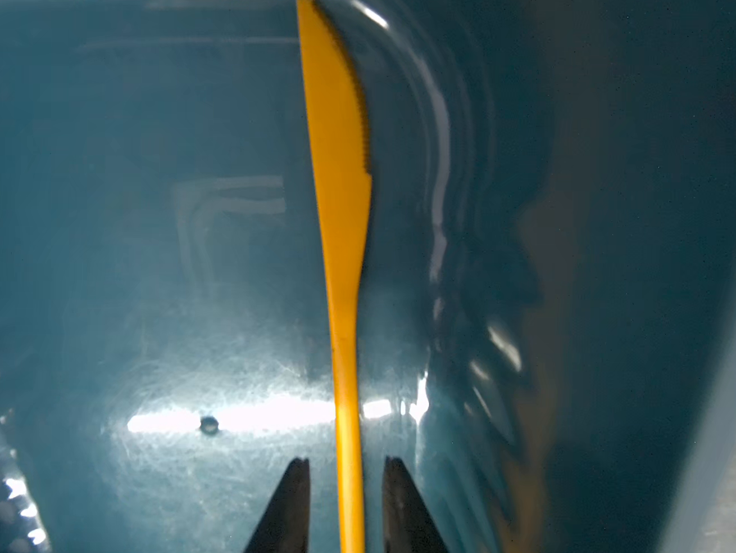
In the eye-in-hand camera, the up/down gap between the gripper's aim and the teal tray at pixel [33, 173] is 6.5 cm up.
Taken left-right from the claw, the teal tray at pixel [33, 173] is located 7.3 cm left.
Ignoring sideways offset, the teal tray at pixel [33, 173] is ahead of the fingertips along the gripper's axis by 2.8 cm.
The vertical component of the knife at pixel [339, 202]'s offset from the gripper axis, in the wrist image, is 5.9 cm up.
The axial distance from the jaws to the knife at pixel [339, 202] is 2.6 cm.
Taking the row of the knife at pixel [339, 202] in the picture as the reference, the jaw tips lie below it.
